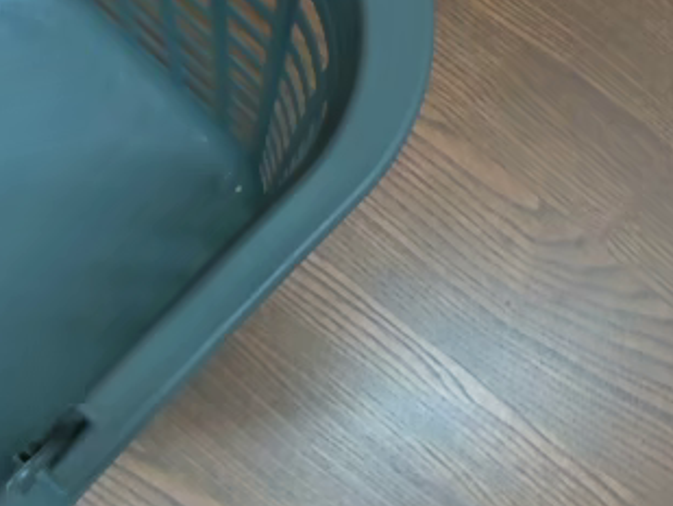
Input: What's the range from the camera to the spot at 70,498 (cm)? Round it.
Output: About 17 cm
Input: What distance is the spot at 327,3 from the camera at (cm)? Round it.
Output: About 22 cm
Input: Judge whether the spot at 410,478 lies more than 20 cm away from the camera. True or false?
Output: True
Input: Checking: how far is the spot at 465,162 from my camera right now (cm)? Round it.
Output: About 48 cm
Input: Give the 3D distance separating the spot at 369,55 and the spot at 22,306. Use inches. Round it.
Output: About 13 in
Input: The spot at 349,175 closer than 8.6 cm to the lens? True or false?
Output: False
